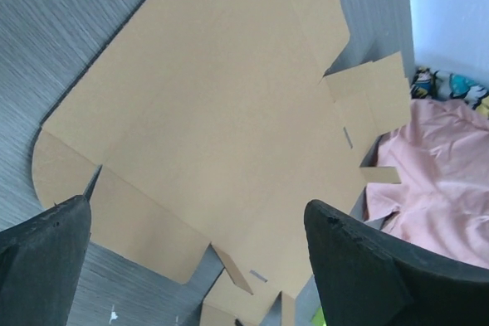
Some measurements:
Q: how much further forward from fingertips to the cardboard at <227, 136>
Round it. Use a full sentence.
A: Counting only the direction the gripper points, the cardboard at <227, 136> is ahead of the jaw tips by 7 in.
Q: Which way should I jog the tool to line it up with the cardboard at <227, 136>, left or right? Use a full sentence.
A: Compared with the jaws, the cardboard at <227, 136> is off to the right.
